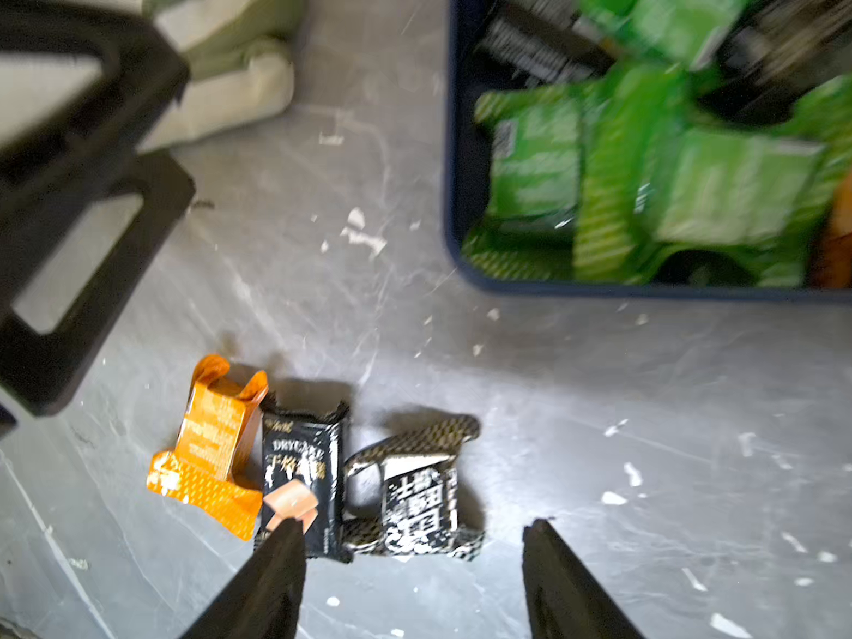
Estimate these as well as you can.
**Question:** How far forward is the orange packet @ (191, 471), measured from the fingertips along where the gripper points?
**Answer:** 8.1 cm

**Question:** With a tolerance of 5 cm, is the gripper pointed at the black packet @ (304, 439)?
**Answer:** no

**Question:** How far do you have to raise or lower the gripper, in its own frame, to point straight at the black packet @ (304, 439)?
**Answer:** down by 3.8 cm

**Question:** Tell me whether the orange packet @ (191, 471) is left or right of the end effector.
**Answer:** left

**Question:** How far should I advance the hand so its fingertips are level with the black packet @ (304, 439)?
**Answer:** 7.5 cm

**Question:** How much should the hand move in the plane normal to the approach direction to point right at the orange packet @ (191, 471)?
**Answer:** left by 11.5 cm, then down by 6.5 cm

